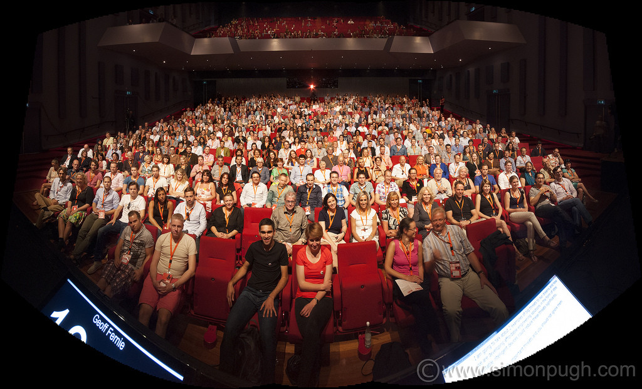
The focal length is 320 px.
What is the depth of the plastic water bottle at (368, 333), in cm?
284.2
